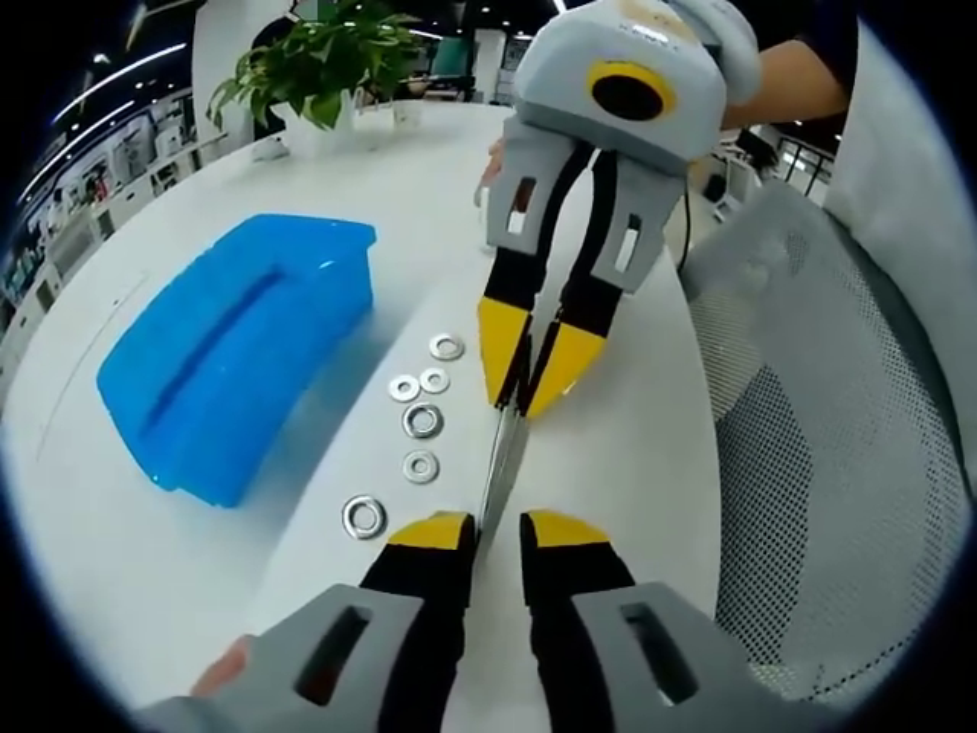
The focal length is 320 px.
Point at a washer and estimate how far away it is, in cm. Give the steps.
Location: (425, 419)
Edges: (402, 425), (442, 415)
Size in the image = sqrt((442 - 402)^2 + (425 - 415)^2) = 41 px
True size: about 2.0 cm
Distance from the camera = focal length * true size / size in the image = 320 * 2.0 / 41 = 15.6 cm
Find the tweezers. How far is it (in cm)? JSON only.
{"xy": [501, 445], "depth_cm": 14.9}
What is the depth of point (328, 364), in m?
0.17
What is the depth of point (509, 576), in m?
0.11
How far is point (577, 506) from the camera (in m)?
0.13
